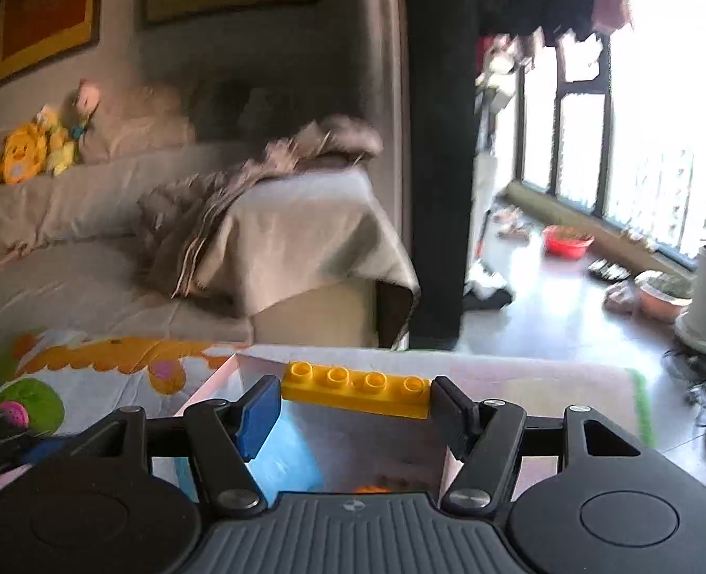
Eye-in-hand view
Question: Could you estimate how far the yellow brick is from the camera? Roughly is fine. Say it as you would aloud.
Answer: Thirteen centimetres.

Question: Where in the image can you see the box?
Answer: x=223, y=382

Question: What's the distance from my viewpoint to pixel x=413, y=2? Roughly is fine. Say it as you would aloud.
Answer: Eighty-two centimetres.

